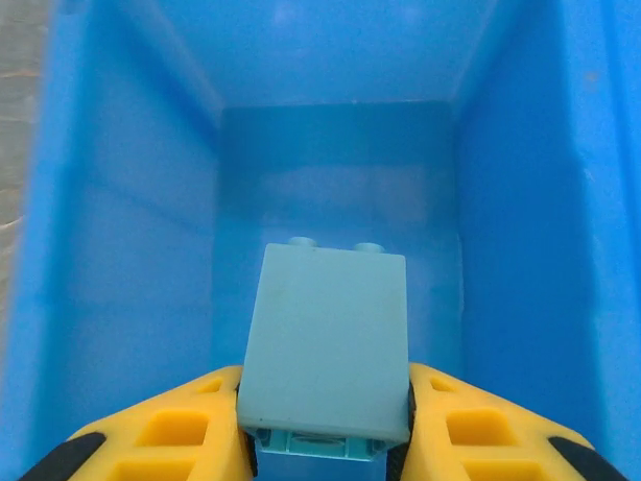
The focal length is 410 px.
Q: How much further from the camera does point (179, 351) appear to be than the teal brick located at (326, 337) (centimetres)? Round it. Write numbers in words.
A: nine centimetres
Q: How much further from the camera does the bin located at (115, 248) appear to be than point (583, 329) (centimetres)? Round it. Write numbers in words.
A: four centimetres
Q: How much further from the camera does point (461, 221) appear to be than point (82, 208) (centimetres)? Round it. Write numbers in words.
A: eight centimetres
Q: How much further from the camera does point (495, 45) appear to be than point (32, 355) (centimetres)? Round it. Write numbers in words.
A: five centimetres
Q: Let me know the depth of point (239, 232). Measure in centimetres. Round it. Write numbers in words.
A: twenty-one centimetres
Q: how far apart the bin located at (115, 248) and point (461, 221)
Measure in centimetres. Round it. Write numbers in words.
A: fifteen centimetres
